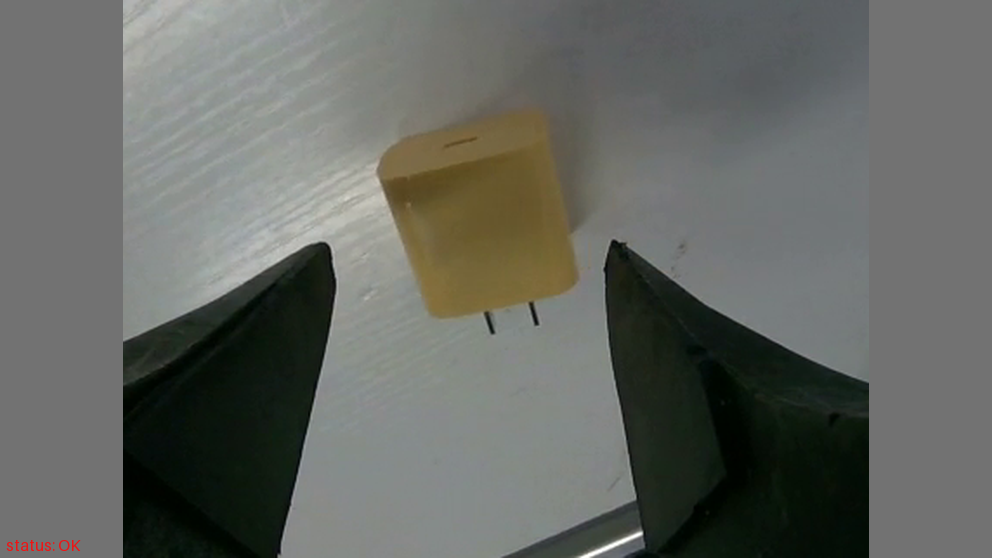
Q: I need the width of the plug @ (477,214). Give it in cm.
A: approx. 4cm
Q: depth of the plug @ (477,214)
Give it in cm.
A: approx. 16cm
